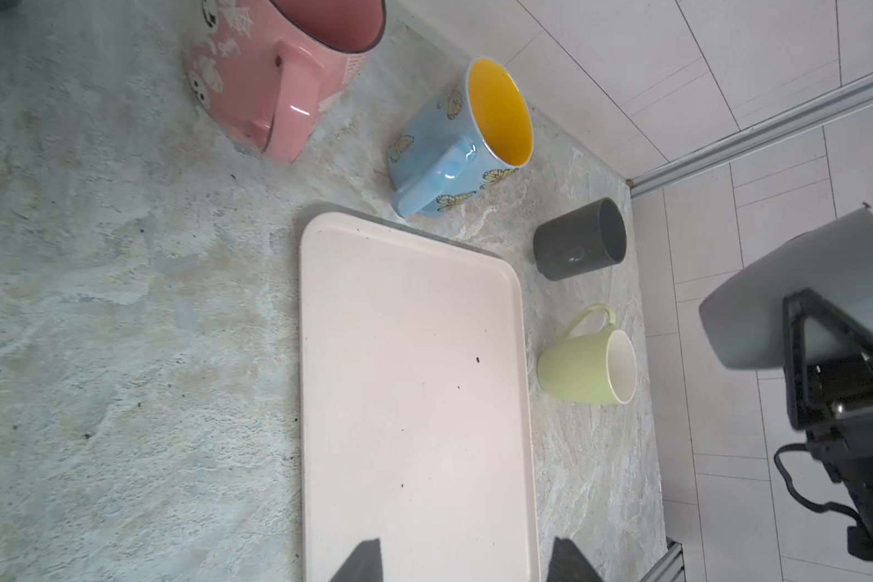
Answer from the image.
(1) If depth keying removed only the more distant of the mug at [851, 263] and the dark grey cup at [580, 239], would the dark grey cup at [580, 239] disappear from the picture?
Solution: yes
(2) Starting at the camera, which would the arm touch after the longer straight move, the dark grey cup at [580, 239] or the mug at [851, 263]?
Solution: the dark grey cup
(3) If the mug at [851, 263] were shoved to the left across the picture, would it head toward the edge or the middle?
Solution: the middle
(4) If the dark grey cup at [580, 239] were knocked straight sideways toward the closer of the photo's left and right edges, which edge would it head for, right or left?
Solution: right
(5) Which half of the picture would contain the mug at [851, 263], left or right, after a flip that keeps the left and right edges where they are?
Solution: right
